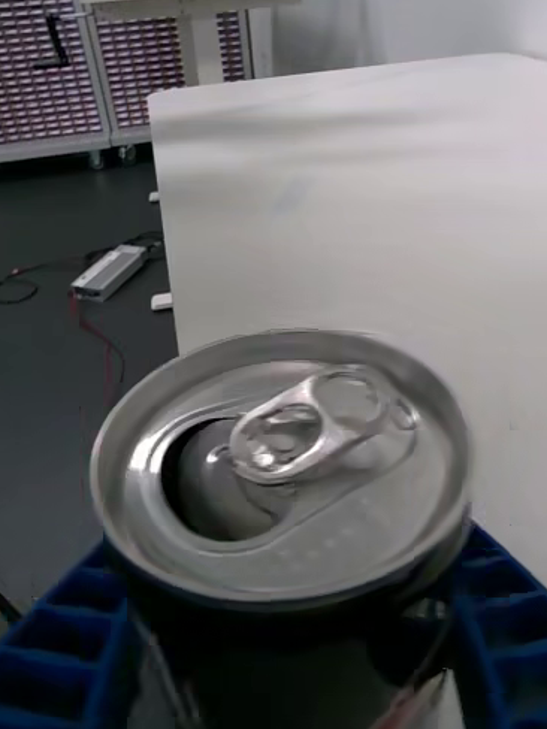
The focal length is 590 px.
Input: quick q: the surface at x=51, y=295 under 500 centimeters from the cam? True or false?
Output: True
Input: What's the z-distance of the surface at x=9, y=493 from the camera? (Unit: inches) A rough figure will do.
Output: 54 inches
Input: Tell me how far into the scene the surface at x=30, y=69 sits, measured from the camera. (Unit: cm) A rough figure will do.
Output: 304 centimeters
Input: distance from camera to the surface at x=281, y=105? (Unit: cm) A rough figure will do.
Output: 73 centimeters
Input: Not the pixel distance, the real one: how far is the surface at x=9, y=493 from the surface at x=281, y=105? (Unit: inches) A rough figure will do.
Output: 43 inches
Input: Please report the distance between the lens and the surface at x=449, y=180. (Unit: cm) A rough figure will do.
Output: 46 centimeters
